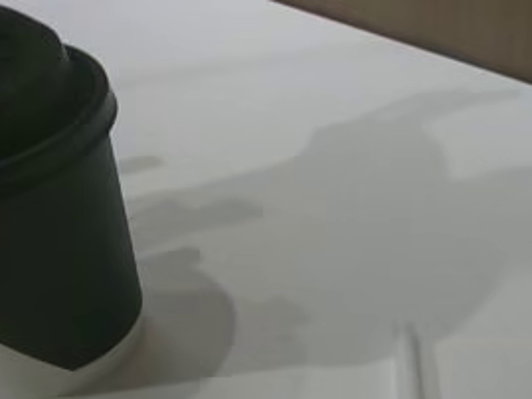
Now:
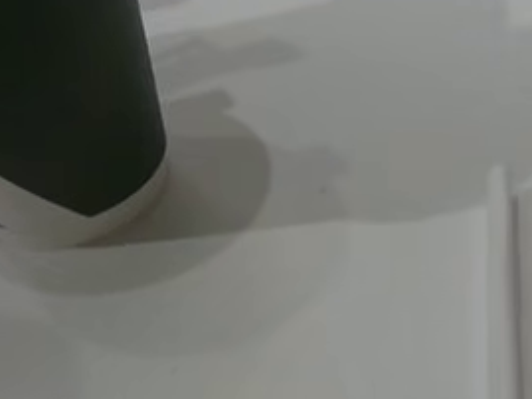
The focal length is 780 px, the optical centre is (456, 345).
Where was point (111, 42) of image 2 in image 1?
[97, 226]
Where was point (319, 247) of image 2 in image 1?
[280, 390]
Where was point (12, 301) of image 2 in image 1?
out of view
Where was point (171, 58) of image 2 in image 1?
[146, 217]
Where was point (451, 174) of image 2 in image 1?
[397, 319]
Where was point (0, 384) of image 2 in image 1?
out of view
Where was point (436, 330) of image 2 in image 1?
out of view
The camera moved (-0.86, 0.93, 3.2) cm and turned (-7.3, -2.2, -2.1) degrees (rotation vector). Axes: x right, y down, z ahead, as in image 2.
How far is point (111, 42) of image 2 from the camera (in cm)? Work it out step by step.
Match in image 1: (97, 226)
Lens distortion: small
Without the rotation = (97, 226) rotated by (7.3, 2.2, 2.1) degrees = (129, 112)
Parallax in y = 112 - 42 = 70 px
Pixels from centre = 112 - 345 = -233 px
Depth = (focal length * move down - pixels from centre * move ahead) / parallax = (780 * 0.93 - (-233) * 3.2) / 70 = (725.4 - (-745.6)) / 70 = 1471 / 70 = 21.0 cm
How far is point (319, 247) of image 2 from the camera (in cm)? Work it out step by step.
Match in image 1: (280, 390)
Lens distortion: small
Without the rotation = (280, 390) rotated by (7.3, 2.2, 2.1) degrees = (311, 285)
Parallax in y = 285 - 247 = 38 px
Pixels from centre = 285 - 345 = -60 px
Depth = (focal length * move down - pixels from centre * move ahead) / parallax = (780 * 0.93 - (-60) * 3.2) / 38 = (725.4 - (-192)) / 38 = 917.4 / 38 = 24.1 cm
